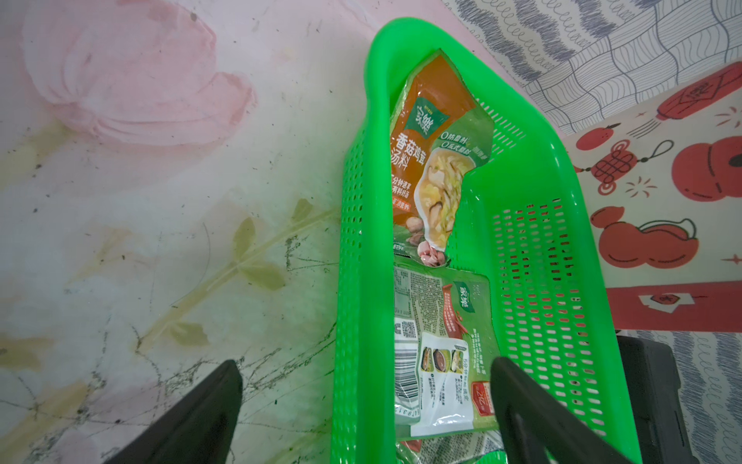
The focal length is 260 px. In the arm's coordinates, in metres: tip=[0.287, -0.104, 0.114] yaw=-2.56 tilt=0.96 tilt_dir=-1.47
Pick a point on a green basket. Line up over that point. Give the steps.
Green basket: pixel (521, 237)
Going straight down, the gripper lands at: (361, 371)
Offset right in the image ~ 0.239 m
Offset up in the image ~ 0.101 m
Image right, in the arm's axes = (cos(yaw), sin(yaw)) = (cos(-2.56), sin(-2.56)) = (-0.836, -0.549)
Image up, in the arm's axes = (-sin(yaw), cos(yaw)) = (0.549, -0.836)
Move = offset right * image right + offset up * image up = 0.239 * (-0.836, -0.549) + 0.101 * (0.549, -0.836) = (-0.144, -0.216) m
New position = tip + move = (0.287, -0.104) + (-0.144, -0.216) = (0.143, -0.320) m
Length of the move = sqrt((-0.144)**2 + (-0.216)**2) = 0.260 m
Lined up before the move (within 0.02 m)? 0.260 >= 0.02, so no
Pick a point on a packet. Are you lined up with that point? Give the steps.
Packet: pixel (446, 350)
Going straight down, the gripper lands at: (361, 371)
Offset right in the image ~ 0.130 m
Offset up in the image ~ -0.004 m
Image right, in the arm's axes = (cos(yaw), sin(yaw)) = (cos(-2.56), sin(-2.56)) = (-0.836, -0.549)
Image up, in the arm's axes = (-sin(yaw), cos(yaw)) = (0.549, -0.836)
Move = offset right * image right + offset up * image up = 0.130 * (-0.836, -0.549) + (-0.004) * (0.549, -0.836) = (-0.111, -0.068) m
New position = tip + move = (0.287, -0.104) + (-0.111, -0.068) = (0.176, -0.172) m
Length of the move = sqrt((-0.111)**2 + (-0.068)**2) = 0.130 m
Lined up (within 0.02 m)? 0.130 >= 0.02, so no
